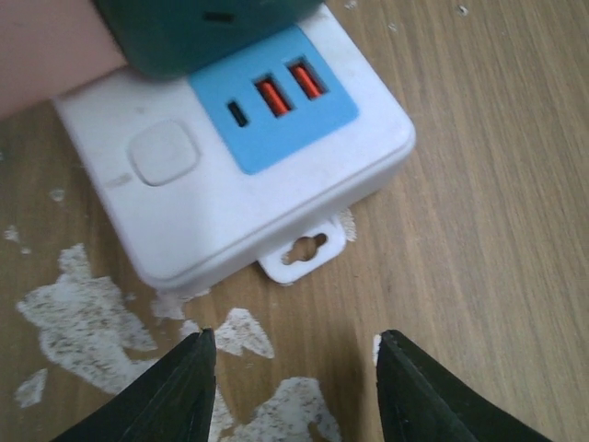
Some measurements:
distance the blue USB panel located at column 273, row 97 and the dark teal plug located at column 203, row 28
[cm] roughly 2.3 cm
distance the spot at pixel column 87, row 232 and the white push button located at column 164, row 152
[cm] roughly 4.7 cm
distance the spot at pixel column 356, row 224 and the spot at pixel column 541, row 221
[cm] roughly 6.2 cm
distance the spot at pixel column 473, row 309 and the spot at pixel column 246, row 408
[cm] roughly 7.5 cm
